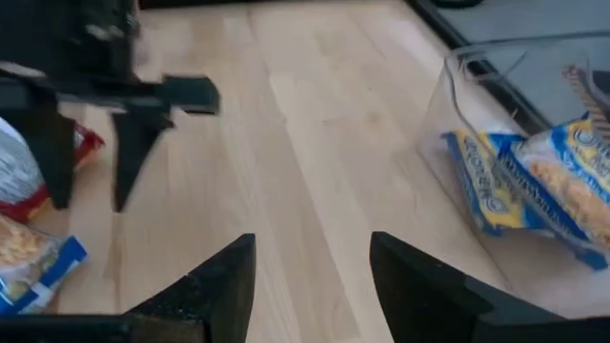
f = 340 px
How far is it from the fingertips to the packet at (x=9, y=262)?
10.4 in
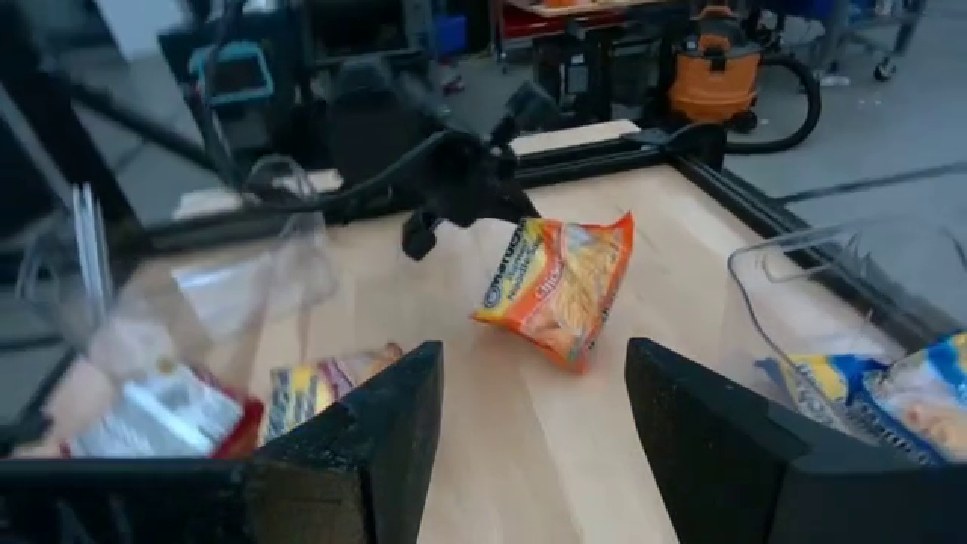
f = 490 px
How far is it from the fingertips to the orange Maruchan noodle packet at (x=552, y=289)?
11.5 in
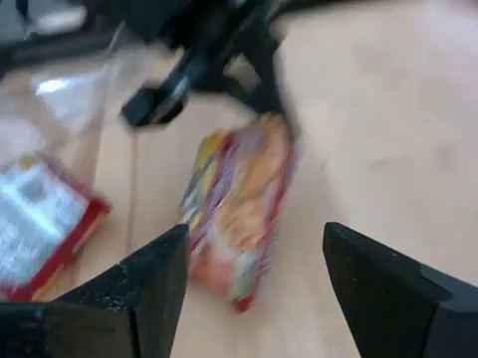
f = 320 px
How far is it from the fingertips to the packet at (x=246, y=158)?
4.5 in
